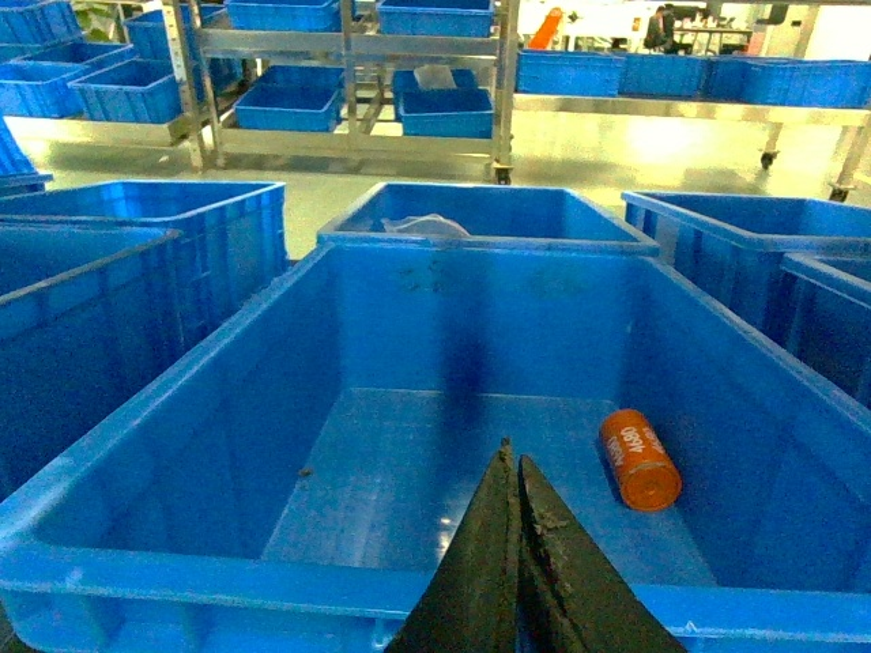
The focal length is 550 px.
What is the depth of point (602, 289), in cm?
53.2
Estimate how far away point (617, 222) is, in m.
0.67
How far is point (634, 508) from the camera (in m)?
0.41
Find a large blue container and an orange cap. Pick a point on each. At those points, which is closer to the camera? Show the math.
Large blue container: at (206, 578), depth: about 14.7 cm
Orange cap: at (638, 461), depth: about 40.4 cm
Depths: 14.7 < 40.4
Closer: large blue container
